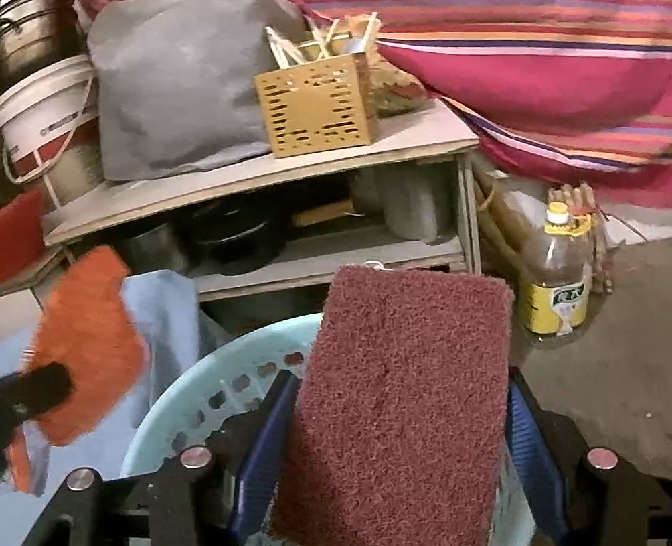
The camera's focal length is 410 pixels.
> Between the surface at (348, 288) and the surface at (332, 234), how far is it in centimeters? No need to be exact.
67 cm.
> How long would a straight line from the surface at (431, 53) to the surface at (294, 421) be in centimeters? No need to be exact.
92 cm.
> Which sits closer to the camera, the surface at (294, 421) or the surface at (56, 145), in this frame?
The surface at (294, 421).
